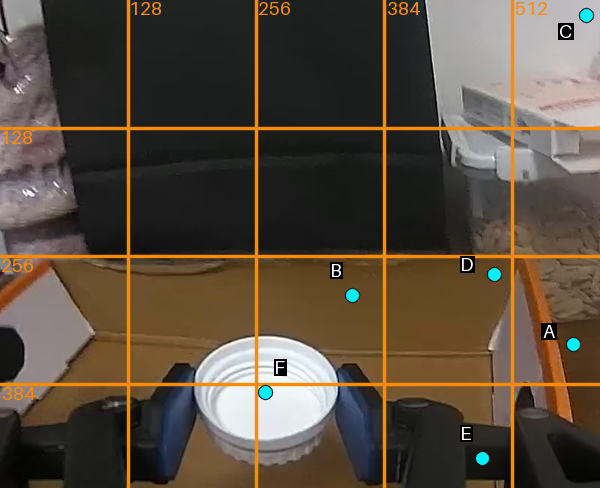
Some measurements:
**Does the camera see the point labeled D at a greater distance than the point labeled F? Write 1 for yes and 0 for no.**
1

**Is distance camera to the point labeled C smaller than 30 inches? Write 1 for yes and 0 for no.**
1

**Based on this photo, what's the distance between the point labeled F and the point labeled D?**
About 8.1 inches, straight-line.

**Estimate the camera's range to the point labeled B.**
About 13.1 inches from the camera.

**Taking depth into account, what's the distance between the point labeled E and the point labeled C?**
roughly 15.2 inches

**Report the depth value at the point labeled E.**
Estimated at 3.6 inches.

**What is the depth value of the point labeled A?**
Approximately 12.7 inches.

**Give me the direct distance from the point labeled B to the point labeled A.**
Roughly 5.8 inches in a straight line.

